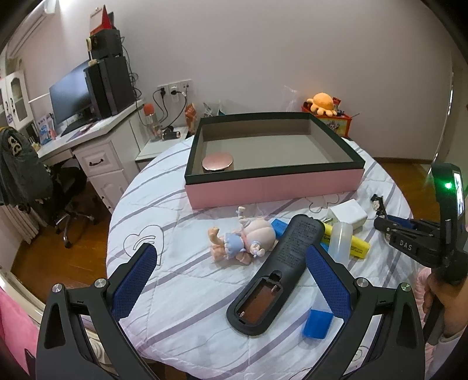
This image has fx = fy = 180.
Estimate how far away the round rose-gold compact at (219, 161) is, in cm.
26.7
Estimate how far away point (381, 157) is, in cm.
143.5
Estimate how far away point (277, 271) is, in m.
0.164
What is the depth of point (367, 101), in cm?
106.5
